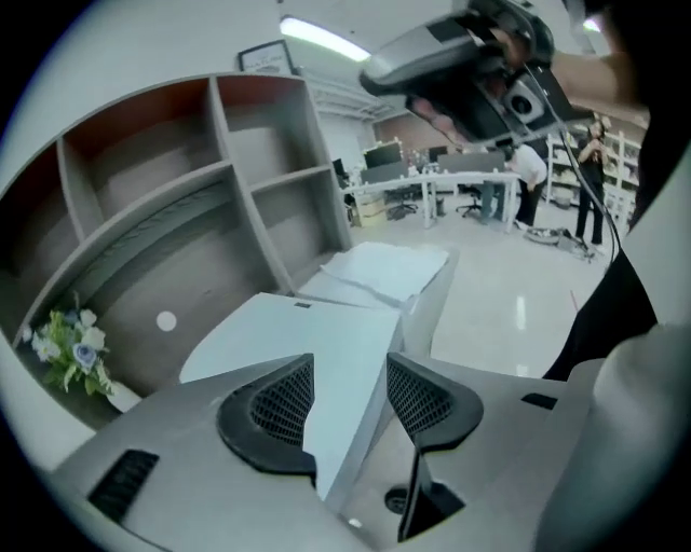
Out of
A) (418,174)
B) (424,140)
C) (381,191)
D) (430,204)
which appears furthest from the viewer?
(424,140)

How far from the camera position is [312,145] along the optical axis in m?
0.397

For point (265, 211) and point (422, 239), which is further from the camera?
point (422, 239)

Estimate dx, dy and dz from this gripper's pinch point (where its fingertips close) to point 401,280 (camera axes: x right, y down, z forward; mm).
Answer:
(103, -42, 235)

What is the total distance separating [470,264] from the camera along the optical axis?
54.06 inches

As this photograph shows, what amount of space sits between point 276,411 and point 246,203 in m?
0.351

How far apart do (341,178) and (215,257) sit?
2984mm

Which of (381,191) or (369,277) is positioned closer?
(369,277)

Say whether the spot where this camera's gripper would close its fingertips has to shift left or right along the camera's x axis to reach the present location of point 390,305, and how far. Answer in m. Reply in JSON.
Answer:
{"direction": "right", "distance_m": 0.069}

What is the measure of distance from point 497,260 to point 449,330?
1.007 m

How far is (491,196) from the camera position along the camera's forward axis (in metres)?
1.670

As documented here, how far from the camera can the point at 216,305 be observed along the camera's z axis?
0.362m

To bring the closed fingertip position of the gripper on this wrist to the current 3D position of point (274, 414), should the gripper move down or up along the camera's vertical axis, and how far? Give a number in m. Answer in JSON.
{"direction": "down", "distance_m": 0.020}

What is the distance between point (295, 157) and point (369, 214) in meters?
2.673

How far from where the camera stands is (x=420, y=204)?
11.061 ft

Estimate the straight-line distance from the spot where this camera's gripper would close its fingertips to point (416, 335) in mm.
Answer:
175

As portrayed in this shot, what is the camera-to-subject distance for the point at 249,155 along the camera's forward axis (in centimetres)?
34.7

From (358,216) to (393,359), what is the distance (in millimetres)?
3218

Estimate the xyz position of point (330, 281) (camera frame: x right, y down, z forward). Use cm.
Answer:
(-4.9, 1.6, 42.0)

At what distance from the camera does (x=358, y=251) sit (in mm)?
520

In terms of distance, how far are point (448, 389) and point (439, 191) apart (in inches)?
199.83

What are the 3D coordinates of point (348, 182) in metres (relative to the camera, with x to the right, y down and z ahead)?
(-0.030, -1.748, 2.814)

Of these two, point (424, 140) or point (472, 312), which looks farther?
point (424, 140)

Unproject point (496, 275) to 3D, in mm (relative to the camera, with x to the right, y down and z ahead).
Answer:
(1283, -3, 1152)

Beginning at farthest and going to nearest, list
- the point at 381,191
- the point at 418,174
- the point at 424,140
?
the point at 424,140, the point at 381,191, the point at 418,174

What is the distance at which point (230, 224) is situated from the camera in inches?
14.18

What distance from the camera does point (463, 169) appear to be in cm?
154.4
